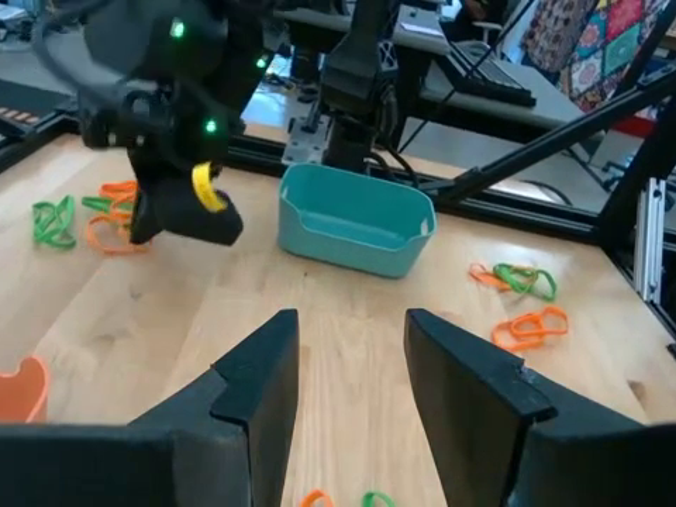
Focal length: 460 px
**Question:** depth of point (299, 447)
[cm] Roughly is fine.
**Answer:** roughly 29 centimetres

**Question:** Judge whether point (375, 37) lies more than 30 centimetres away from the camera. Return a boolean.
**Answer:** true

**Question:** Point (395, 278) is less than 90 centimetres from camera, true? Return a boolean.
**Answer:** true

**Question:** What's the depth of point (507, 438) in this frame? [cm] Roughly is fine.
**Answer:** roughly 6 centimetres

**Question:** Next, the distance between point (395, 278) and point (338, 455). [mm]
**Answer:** roughly 209 millimetres

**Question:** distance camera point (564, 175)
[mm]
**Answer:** roughly 3434 millimetres

